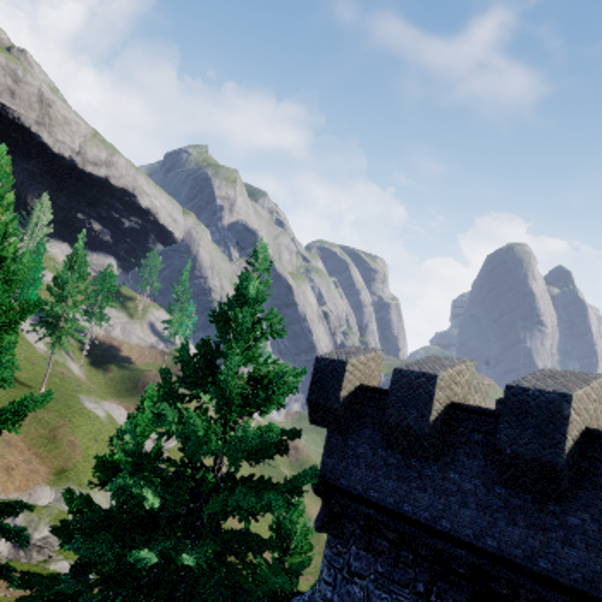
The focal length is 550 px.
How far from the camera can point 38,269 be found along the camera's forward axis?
2656 inches

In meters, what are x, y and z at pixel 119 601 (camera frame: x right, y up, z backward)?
(-3.85, -6.58, -12.37)

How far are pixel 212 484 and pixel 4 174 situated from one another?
8448 mm

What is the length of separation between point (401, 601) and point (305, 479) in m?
3.42

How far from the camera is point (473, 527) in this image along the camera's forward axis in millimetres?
10191

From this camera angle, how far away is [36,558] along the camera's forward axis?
3803 centimetres

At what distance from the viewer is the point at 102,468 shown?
1758 cm

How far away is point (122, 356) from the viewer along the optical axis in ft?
273

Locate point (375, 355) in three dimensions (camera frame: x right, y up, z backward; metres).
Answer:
(2.04, -1.45, -14.22)

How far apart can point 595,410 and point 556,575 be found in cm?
288

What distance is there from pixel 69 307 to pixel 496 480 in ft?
184

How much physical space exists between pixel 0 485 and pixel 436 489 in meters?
43.3

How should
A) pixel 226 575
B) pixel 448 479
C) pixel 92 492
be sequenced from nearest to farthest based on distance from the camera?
pixel 448 479 < pixel 226 575 < pixel 92 492

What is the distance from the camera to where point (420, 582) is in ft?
36.8

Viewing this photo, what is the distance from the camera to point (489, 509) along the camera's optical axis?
10.0 m

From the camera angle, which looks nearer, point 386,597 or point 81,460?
point 386,597

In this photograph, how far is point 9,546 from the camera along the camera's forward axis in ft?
124

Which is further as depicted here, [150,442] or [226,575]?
[150,442]

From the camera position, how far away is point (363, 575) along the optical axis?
12827 mm

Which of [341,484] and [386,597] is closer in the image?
[386,597]

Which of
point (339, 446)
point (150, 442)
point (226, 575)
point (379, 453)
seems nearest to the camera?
point (226, 575)

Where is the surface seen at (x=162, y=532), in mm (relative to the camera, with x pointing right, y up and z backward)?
(-2871, -4989, -12085)

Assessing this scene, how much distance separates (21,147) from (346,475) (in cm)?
8056
